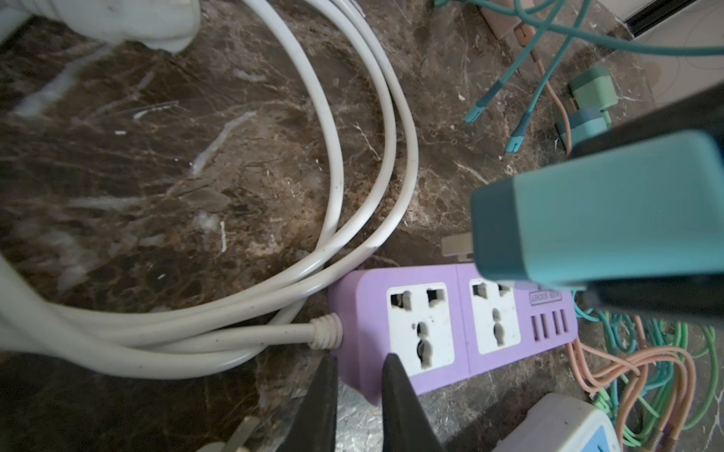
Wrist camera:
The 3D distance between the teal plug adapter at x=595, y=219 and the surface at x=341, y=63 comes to 15.0 centimeters.
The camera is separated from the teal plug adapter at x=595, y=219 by 5.3 centimeters.
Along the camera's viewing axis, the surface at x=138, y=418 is 8.7 centimeters out.
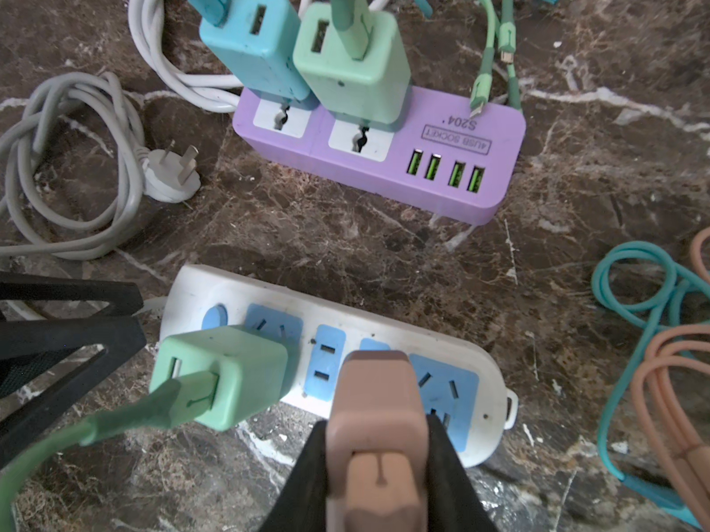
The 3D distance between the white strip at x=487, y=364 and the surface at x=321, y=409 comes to 8.3 centimeters.
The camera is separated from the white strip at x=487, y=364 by 13.3 centimeters.
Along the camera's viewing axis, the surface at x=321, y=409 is 15.2 centimeters out.
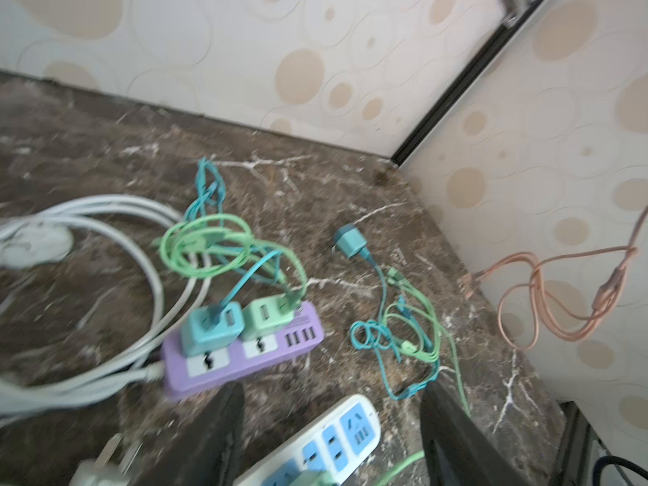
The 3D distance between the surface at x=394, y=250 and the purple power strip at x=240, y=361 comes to 38.0 centimeters.
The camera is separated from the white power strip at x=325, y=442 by 25.5 centimeters.
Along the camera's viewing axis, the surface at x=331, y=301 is 39.0 centimeters out.
